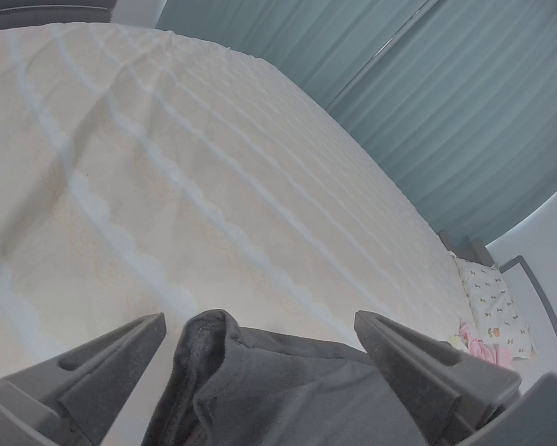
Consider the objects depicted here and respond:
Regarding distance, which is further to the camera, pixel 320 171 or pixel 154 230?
pixel 320 171

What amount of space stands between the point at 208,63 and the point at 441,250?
1.27 m

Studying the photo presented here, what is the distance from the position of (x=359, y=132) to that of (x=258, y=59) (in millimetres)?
817

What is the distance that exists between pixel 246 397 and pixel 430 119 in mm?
1623

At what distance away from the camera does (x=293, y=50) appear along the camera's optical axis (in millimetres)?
1169

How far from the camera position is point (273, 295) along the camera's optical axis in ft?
0.58

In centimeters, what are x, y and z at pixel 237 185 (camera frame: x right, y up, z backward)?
(-4.5, 4.2, -22.6)

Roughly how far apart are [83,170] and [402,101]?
1.57 metres

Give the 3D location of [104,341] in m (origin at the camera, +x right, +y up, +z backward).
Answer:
(-0.060, -0.043, -0.054)

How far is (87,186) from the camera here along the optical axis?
0.12 m

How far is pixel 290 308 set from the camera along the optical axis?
18.1 centimetres

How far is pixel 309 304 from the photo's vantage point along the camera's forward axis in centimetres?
19.8

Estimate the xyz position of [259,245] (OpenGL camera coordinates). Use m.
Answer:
(-0.018, -0.021, -0.199)

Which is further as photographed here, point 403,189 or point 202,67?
point 403,189

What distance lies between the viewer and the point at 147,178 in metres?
0.15

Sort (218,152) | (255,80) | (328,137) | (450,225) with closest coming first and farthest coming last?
(218,152) → (255,80) → (328,137) → (450,225)

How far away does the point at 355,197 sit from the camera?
1.485 feet

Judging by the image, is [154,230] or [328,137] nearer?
[154,230]

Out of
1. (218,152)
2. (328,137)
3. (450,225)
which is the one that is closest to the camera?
(218,152)

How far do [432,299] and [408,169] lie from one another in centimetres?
115.4

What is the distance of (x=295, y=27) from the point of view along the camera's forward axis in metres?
1.08

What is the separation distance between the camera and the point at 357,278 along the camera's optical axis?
27.8cm

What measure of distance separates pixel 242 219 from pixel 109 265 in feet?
0.41
